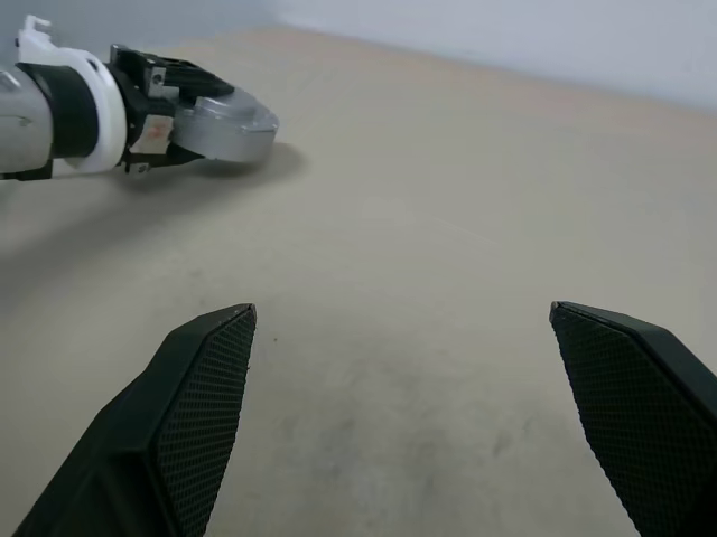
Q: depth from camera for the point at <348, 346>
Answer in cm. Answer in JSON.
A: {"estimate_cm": 20.6}
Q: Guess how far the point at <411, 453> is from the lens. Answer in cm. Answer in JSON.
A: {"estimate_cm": 16.6}
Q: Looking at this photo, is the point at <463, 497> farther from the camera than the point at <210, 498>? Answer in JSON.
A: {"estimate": true}
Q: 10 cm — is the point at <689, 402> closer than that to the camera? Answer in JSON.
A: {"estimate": true}
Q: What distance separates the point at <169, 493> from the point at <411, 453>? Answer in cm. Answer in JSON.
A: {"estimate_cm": 12.2}
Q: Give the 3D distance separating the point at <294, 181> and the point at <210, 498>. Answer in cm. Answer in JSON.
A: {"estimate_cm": 27.5}
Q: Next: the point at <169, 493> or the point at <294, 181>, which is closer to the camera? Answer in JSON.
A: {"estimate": "point at <169, 493>"}
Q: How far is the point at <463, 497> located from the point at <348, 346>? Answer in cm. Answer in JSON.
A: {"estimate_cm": 8.0}
